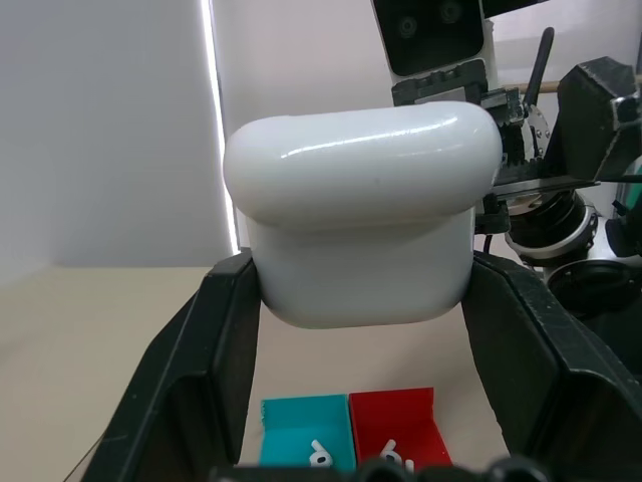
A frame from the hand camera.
Q1. Measured from the camera, is the surface at <242, 391> farther than the surface at <418, 85>?
A1. No

Q2. The surface at <422, 30> and the surface at <478, 154>: which of them is farther from the lens?
A2. The surface at <422, 30>

Q3. I'd like to know the distance between the surface at <378, 241> and the surface at <478, 154>.
A3. 0.025 metres

Q4. Guess how far the surface at <378, 241> is from the lens.
A4. 0.082 metres

Q5. Find the distance between the surface at <289, 209> and the surface at <242, 391>.
A5. 0.036 metres

